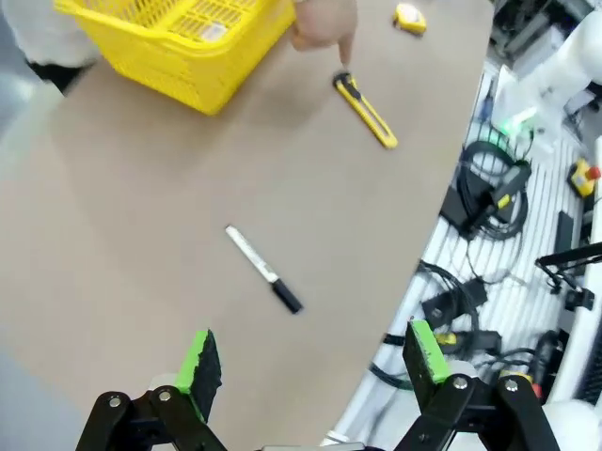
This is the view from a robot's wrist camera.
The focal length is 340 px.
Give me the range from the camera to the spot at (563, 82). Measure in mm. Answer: It's about 538 mm away.
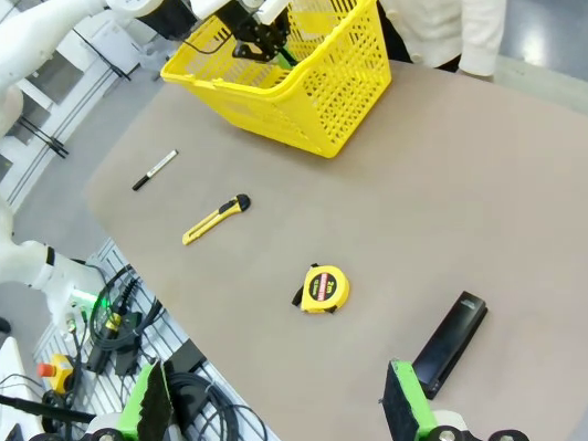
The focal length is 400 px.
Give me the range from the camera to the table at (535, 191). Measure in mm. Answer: It's about 446 mm away.
